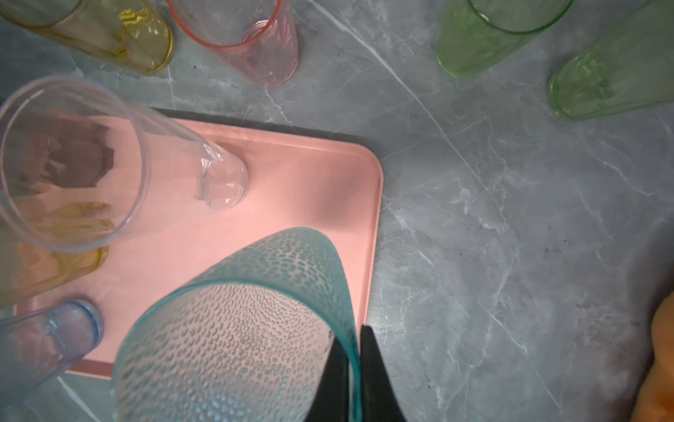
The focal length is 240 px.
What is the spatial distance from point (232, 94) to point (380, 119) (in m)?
0.16

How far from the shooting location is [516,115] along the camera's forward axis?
25.4 cm

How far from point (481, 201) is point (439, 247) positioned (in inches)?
2.54

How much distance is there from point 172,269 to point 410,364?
0.931 feet

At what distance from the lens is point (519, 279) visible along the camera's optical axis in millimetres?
260

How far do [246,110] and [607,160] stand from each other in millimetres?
395

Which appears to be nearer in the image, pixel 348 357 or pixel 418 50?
pixel 348 357

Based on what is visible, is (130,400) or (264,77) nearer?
(130,400)

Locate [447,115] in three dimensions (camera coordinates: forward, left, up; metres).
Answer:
(0.255, -0.102, 0.089)

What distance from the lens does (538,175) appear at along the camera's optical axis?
256 millimetres

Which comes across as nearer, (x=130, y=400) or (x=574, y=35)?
(x=130, y=400)

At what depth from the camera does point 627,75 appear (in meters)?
0.18

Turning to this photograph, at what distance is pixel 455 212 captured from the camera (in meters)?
0.26

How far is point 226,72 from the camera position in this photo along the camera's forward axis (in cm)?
25.7

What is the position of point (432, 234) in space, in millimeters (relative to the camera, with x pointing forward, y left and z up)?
(260, -88, -32)

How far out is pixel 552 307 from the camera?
0.856 feet

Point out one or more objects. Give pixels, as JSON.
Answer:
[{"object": "dimpled teal glass", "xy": [237, 329]}]

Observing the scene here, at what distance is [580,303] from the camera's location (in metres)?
0.26
